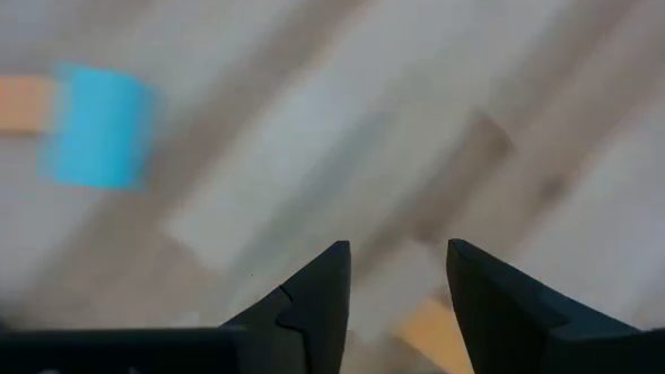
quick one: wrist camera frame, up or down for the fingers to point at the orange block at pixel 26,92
Up.
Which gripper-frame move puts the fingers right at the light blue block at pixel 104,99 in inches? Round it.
Left: 6 inches / up: 1 inch / forward: 4 inches.
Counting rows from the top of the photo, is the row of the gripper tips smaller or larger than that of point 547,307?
The row number is smaller for the gripper tips.
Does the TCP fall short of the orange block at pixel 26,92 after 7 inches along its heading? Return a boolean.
False
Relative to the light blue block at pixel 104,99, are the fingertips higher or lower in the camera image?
In the camera image, the fingertips appear lower than the light blue block at pixel 104,99.
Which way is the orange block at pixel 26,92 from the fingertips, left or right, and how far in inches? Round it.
Left: 8 inches.
